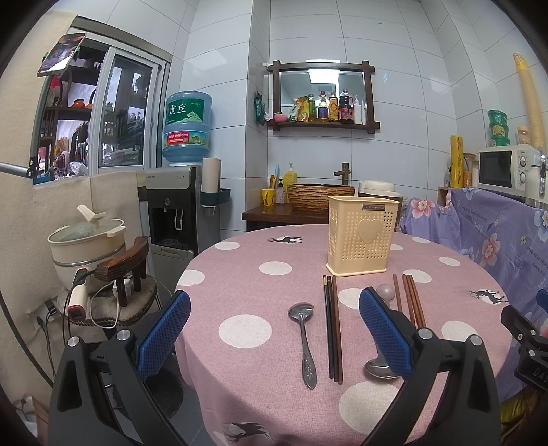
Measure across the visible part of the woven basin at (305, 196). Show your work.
True size ≈ 14.2 cm
Opposite edges: (319, 212), (321, 184)
Size in pixels = sqrt((321 - 319)^2 + (212 - 184)^2) = 28 px
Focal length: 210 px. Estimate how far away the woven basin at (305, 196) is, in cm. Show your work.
Depth = focal length * true size / size in pixels = 210 * 14.2 / 28 = 106.5 cm
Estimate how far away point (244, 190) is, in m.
1.13
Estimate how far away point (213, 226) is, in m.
1.14
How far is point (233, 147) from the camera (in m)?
1.08
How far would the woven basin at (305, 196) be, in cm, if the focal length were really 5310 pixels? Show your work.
Depth = focal length * true size / size in pixels = 5310 * 14.2 / 28 = 2692.9 cm
